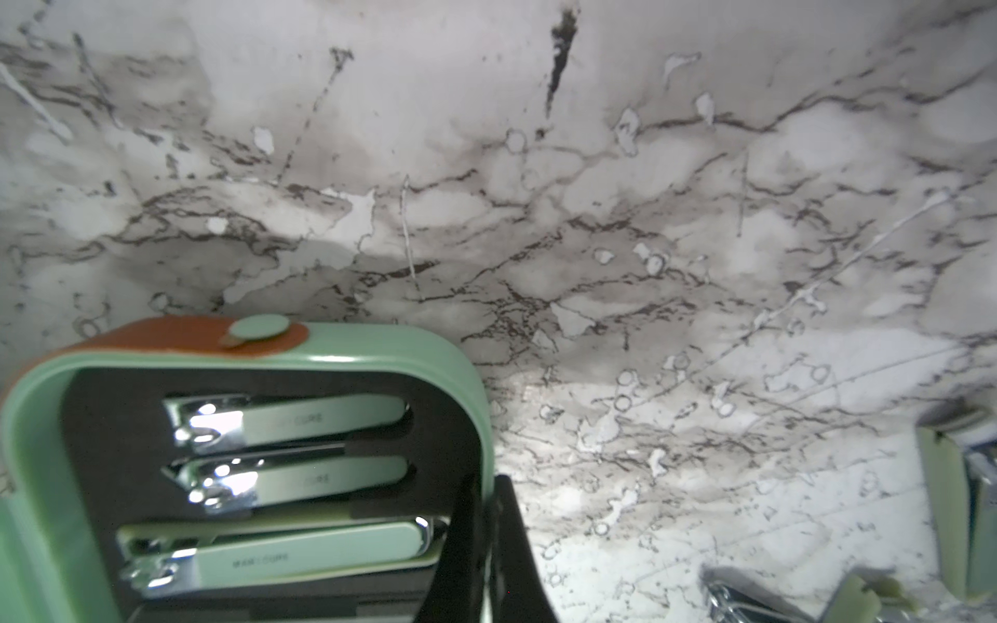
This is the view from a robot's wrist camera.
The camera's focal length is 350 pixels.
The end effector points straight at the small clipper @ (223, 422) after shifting 60 mm left and 30 mm up.
